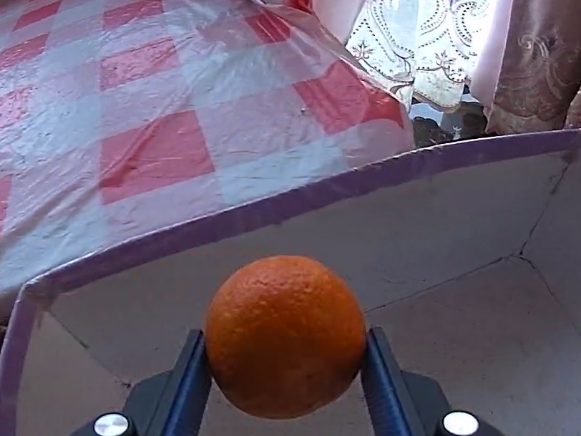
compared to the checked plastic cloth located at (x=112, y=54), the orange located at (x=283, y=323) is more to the right in this shot.
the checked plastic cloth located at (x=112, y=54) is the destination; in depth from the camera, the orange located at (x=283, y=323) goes farther
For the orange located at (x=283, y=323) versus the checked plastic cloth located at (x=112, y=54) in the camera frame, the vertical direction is down.
